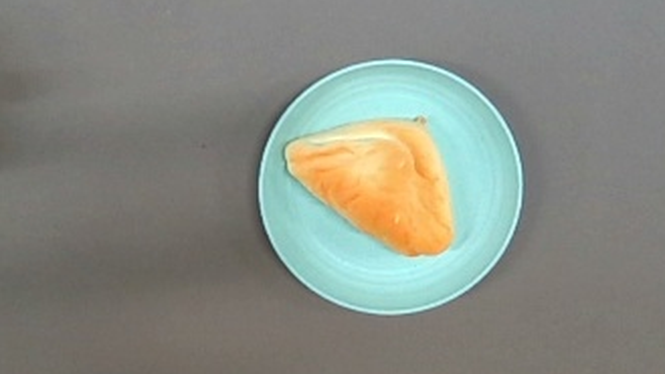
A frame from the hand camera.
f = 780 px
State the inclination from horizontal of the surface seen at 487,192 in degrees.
11
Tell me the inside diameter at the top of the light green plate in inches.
7.1
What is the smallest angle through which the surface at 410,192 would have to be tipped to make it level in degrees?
26
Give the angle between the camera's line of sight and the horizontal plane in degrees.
76
